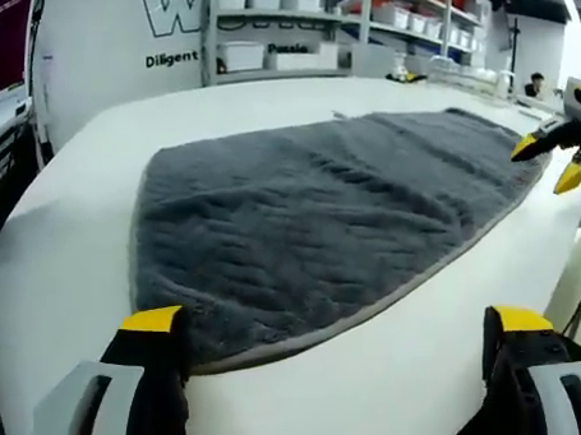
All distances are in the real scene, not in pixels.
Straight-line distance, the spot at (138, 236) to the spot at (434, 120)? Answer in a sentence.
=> As the crow flies, the spot at (138, 236) to the spot at (434, 120) is 0.553 metres.
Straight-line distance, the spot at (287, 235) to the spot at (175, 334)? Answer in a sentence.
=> As the crow flies, the spot at (287, 235) to the spot at (175, 334) is 0.116 metres.
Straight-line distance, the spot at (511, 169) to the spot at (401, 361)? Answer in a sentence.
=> As the crow flies, the spot at (511, 169) to the spot at (401, 361) is 0.337 metres.
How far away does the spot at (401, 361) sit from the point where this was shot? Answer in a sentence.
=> From the lens, the spot at (401, 361) is about 0.115 metres away.
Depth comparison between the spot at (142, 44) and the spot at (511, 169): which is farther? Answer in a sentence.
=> For the spot at (142, 44) versus the spot at (511, 169), the deeper object is the spot at (142, 44).
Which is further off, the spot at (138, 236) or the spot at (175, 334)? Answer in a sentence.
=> Given the spot at (138, 236) and the spot at (175, 334), the farther one from the lens is the spot at (138, 236).
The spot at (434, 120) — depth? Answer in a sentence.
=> The distance from the camera to the spot at (434, 120) is 0.480 metres.
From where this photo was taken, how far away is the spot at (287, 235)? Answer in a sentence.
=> The camera is separated from the spot at (287, 235) by 0.193 metres.
